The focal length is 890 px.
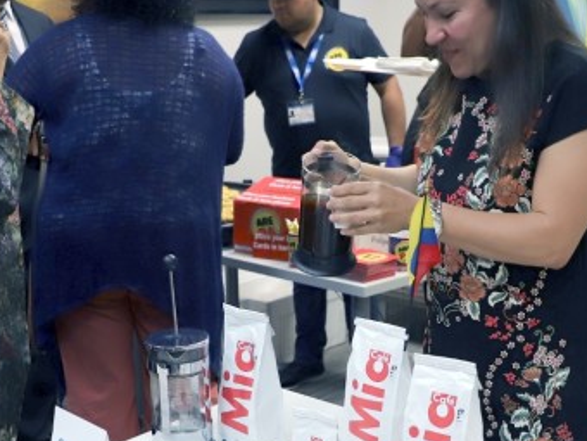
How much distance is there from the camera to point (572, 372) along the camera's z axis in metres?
1.34

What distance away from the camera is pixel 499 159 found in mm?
1317

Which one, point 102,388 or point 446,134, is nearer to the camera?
point 446,134

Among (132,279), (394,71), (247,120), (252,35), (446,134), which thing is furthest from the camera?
(247,120)

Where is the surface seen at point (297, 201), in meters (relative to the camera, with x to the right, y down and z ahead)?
(0.01, -0.05, 2.55)

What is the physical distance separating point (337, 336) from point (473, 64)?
2.73 meters

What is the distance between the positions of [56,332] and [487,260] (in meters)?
1.08

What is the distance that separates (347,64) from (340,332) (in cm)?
174

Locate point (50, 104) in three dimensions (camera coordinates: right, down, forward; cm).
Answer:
(-50, -24, 184)

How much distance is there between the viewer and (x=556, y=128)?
1255 millimetres

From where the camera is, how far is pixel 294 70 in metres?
3.30

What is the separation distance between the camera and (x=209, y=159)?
1973 mm

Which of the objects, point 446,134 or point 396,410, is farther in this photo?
point 446,134

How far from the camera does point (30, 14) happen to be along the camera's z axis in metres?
2.76

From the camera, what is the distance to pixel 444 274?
4.60 ft

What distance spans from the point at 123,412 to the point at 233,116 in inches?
28.6

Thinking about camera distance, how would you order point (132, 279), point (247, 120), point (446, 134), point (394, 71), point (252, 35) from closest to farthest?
point (446, 134)
point (132, 279)
point (394, 71)
point (252, 35)
point (247, 120)

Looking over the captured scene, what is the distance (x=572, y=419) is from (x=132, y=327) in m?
1.06

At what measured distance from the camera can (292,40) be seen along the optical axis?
332 cm

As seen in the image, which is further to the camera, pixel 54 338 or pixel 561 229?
pixel 54 338

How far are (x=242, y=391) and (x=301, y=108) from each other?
2151 millimetres

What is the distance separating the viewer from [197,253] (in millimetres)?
1990

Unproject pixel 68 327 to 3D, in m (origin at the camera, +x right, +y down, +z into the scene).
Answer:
(-0.50, 0.24, 2.00)
